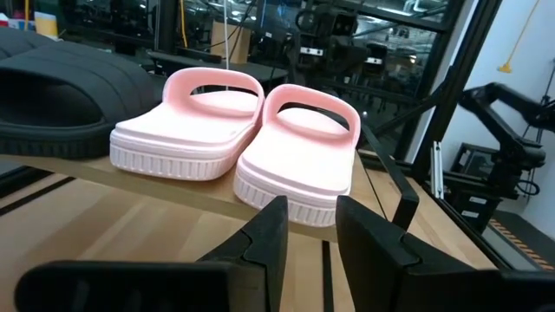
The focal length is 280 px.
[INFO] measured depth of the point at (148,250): 345 mm.
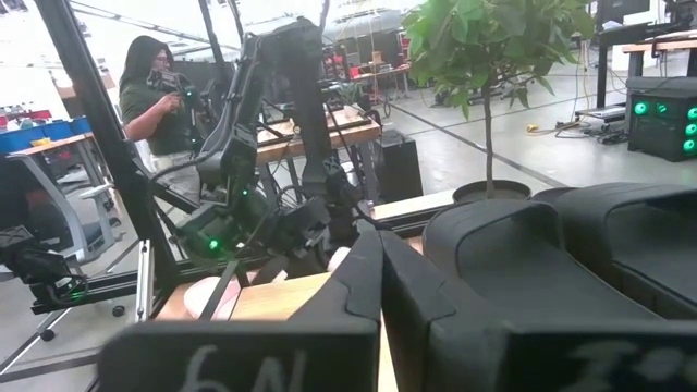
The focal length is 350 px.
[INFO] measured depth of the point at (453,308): 64 mm.
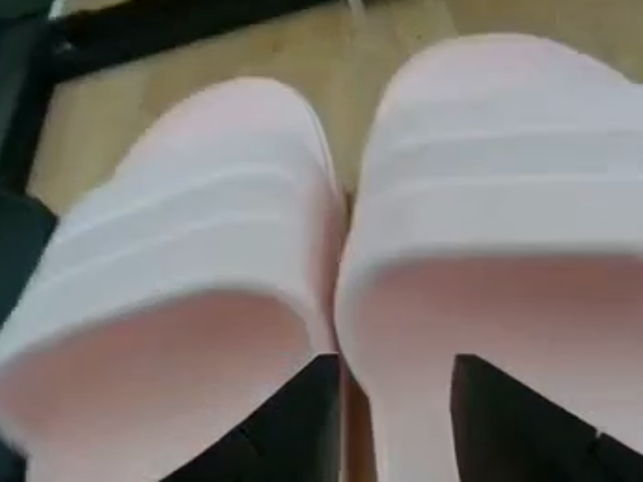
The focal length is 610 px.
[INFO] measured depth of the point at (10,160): 529 mm.
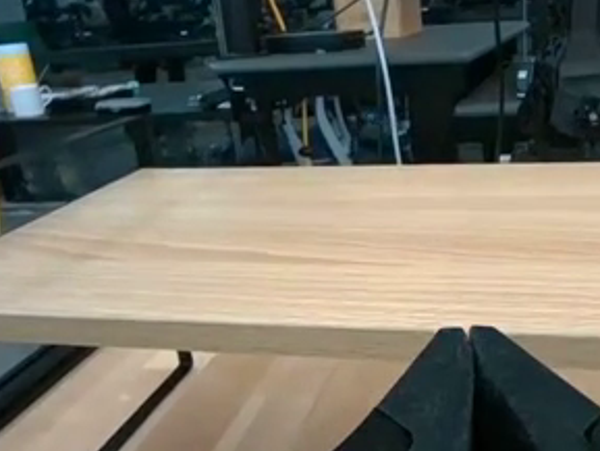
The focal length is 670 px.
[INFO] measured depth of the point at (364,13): 1361 mm.
